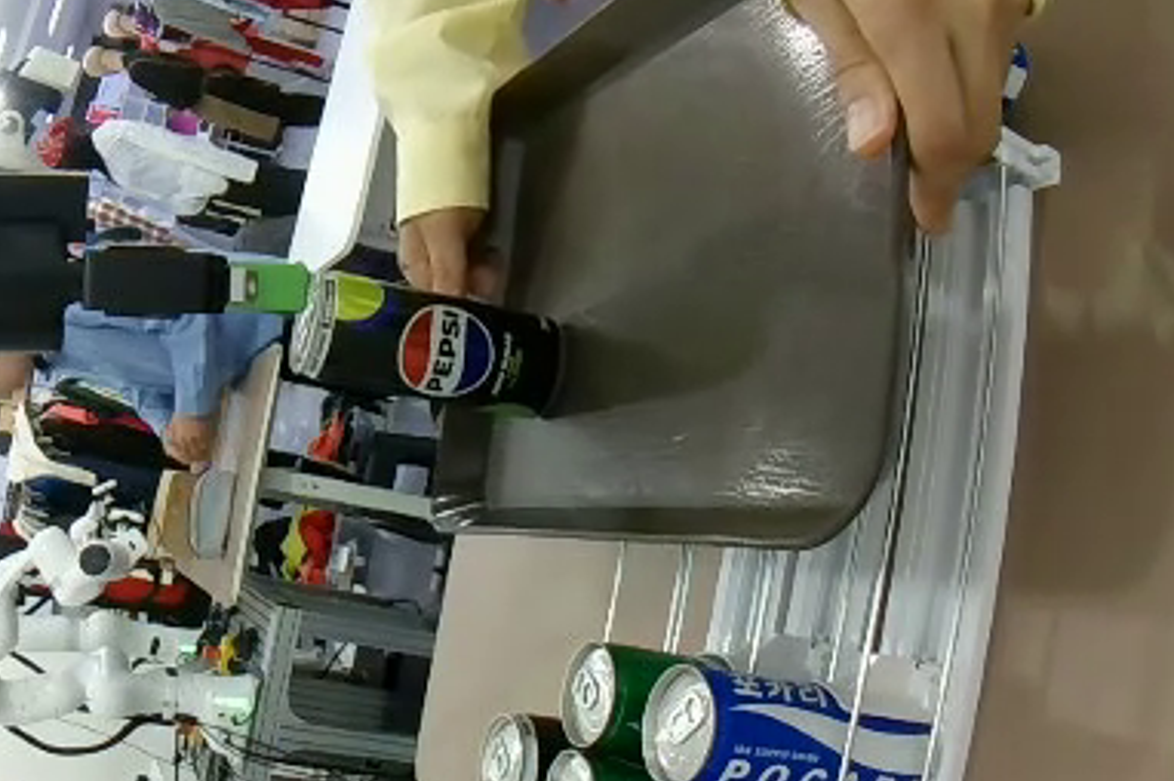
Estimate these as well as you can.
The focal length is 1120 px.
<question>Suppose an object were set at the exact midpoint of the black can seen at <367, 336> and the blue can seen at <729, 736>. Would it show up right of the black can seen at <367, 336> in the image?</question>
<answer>yes</answer>
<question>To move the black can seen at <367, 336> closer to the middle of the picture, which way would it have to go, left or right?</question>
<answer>right</answer>
